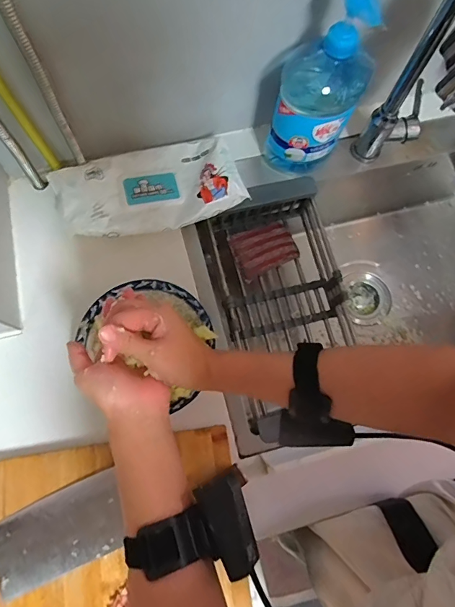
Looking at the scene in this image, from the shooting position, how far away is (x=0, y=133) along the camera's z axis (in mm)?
515

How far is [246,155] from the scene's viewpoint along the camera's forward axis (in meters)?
0.70

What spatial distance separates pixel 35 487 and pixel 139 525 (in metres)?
0.27

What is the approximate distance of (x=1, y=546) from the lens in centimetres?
49.7

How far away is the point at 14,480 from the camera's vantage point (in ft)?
1.70

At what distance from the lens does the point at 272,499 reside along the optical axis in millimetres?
552

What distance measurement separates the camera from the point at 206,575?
328 mm

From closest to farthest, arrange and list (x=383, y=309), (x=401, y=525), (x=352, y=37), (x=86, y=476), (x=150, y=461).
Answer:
(x=150, y=461) < (x=401, y=525) < (x=352, y=37) < (x=86, y=476) < (x=383, y=309)

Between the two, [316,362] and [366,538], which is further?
[366,538]

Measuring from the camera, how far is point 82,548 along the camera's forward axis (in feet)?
1.64

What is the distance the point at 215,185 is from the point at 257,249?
0.16 m

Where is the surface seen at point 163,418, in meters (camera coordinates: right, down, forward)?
(-0.057, 0.101, 0.361)

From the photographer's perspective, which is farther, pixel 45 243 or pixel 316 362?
pixel 45 243

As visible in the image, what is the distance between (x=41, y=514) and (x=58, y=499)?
25 mm

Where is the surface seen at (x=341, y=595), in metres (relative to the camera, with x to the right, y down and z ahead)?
(0.123, 0.315, 0.455)

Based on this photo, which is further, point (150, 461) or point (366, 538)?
point (366, 538)

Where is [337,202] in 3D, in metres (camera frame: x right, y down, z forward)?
(0.228, -0.210, 0.846)

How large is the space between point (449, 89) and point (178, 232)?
1.266 feet

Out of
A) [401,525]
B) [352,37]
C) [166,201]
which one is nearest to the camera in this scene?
[401,525]

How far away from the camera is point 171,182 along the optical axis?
2.025 feet

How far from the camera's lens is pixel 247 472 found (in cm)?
55.3

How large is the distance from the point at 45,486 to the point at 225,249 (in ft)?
1.47

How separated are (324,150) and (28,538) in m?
0.66
